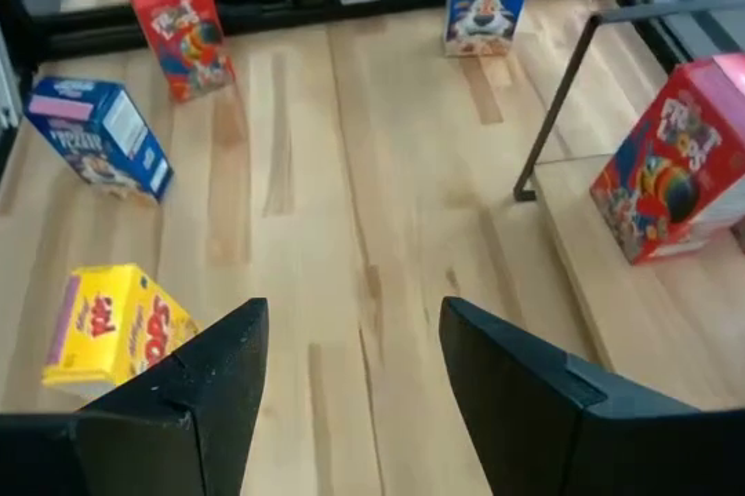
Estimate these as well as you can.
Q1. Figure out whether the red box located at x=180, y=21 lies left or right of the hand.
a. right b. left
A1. b

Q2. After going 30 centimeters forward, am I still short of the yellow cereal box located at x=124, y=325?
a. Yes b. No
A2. b

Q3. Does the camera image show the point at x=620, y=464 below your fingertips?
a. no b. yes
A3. b

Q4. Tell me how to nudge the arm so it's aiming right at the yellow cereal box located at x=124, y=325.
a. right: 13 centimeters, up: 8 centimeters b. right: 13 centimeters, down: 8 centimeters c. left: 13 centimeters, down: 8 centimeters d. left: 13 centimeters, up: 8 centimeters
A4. c

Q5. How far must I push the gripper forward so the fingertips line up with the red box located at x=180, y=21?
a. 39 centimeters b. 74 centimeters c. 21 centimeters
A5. a

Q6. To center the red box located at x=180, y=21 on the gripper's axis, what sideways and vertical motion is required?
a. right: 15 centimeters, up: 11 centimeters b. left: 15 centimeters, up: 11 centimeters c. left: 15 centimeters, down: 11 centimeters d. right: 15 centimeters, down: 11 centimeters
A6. b

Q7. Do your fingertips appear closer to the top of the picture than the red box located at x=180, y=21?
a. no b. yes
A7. a

